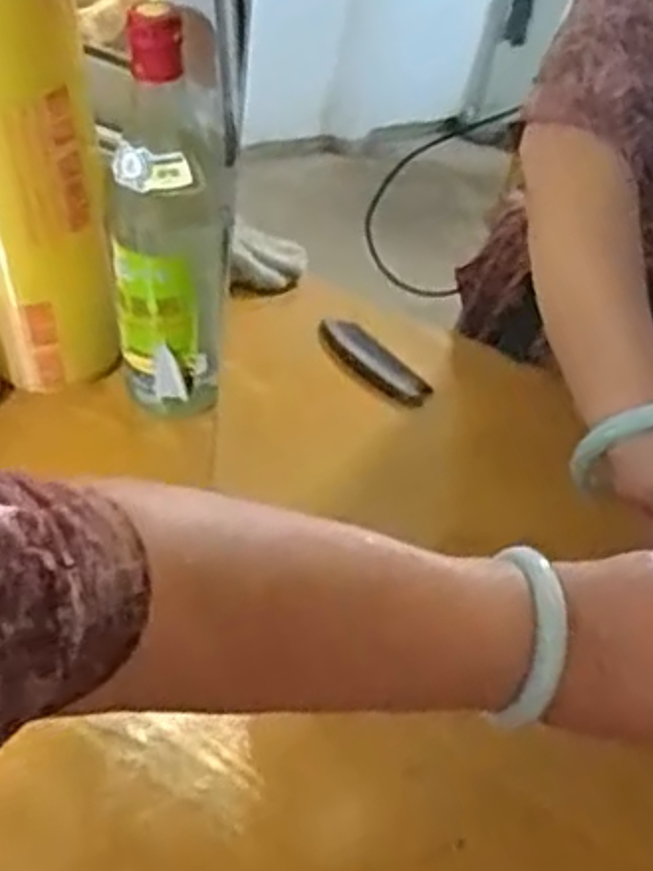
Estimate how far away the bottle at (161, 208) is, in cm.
64.2
